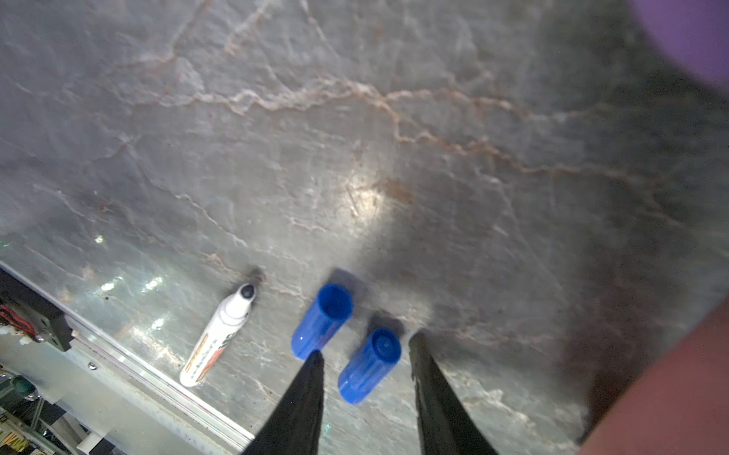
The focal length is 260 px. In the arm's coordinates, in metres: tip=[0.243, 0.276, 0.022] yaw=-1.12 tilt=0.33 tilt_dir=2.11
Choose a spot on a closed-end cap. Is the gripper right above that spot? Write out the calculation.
Closed-end cap: at (368, 366)
Where the gripper would land: (366, 364)
Offset right in the picture: about 0.001 m
Offset up in the picture: about 0.000 m
Picture right, in the arm's axes = (cos(yaw), sin(yaw)) = (cos(-1.12), sin(-1.12)) = (0.436, -0.900)
Picture up, in the arm's axes = (-sin(yaw), cos(yaw)) = (0.900, 0.436)
Move = offset right * picture right + offset up * picture up = 0.001 * (0.436, -0.900) + 0.000 * (0.900, 0.436) = (0.000, -0.001) m
Goal = tip + move = (0.243, 0.276) + (0.000, -0.001) = (0.243, 0.275) m
Distance to move = sqrt(0.000^2 + (-0.001)^2) = 0.001 m
Lined up (within 0.02 m)? 0.001 < 0.02, so yes
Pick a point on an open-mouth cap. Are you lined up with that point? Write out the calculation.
Open-mouth cap: at (321, 320)
Where the gripper would land: (366, 364)
Offset right in the picture: about -0.017 m
Offset up in the picture: about 0.015 m
Picture right, in the arm's axes = (cos(yaw), sin(yaw)) = (cos(-1.12), sin(-1.12)) = (0.436, -0.900)
Picture up, in the arm's axes = (-sin(yaw), cos(yaw)) = (0.900, 0.436)
Move = offset right * picture right + offset up * picture up = -0.017 * (0.436, -0.900) + 0.015 * (0.900, 0.436) = (0.006, 0.022) m
Goal = tip + move = (0.243, 0.276) + (0.006, 0.022) = (0.249, 0.298) m
Distance to move = sqrt(0.006^2 + 0.022^2) = 0.023 m
Lined up (within 0.02 m)? 0.023 >= 0.02, so no
